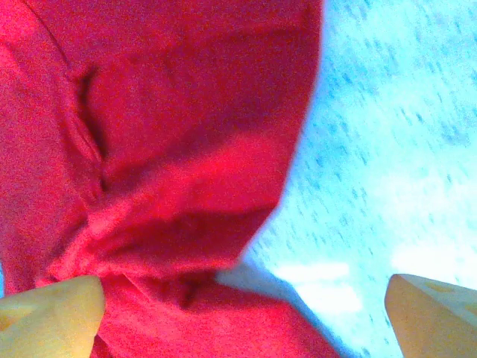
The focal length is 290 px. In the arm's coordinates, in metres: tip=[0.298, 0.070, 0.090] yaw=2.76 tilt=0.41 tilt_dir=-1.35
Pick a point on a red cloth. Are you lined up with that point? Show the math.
Red cloth: at (153, 115)
Where the gripper would land: (276, 224)
Error right in the picture ≈ -0.071 m
Error up in the picture ≈ 0.064 m
Picture right, in the arm's axes = (cos(yaw), sin(yaw)) = (cos(2.76), sin(2.76)) = (-0.928, 0.372)
Picture up, in the arm's axes = (-sin(yaw), cos(yaw)) = (-0.372, -0.928)
Move = error right * picture right + error up * picture up = -0.071 * (-0.928, 0.372) + 0.064 * (-0.372, -0.928) = (0.042, -0.086) m
New position = tip + move = (0.298, 0.070) + (0.042, -0.086) = (0.340, -0.016) m
Length of the move = sqrt(0.042^2 + (-0.086)^2) = 0.096 m
Lined up (within 0.02 m)? 0.096 >= 0.02, so no
